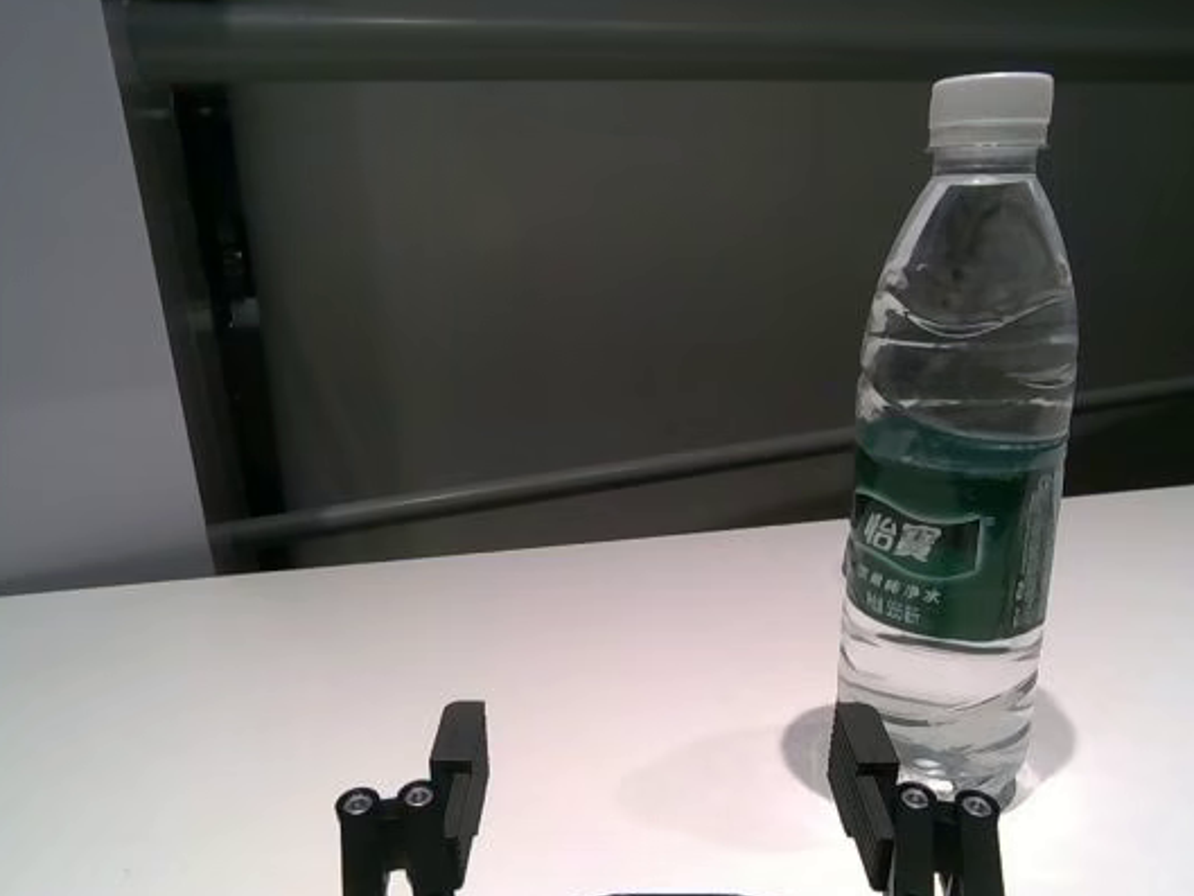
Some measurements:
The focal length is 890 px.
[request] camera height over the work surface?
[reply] 19.1cm
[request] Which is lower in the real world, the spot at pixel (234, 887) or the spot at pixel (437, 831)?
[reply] the spot at pixel (234, 887)
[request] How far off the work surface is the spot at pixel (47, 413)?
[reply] 9.6cm
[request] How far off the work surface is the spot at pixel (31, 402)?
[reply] 10.2cm
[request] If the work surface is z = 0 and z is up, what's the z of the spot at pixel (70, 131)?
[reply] 22.8cm
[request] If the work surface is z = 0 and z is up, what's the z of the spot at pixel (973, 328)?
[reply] 15.6cm
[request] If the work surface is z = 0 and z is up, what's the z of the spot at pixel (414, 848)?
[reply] 9.5cm
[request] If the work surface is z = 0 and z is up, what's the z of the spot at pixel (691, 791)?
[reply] 0.0cm
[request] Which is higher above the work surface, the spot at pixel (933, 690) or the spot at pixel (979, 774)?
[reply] the spot at pixel (933, 690)
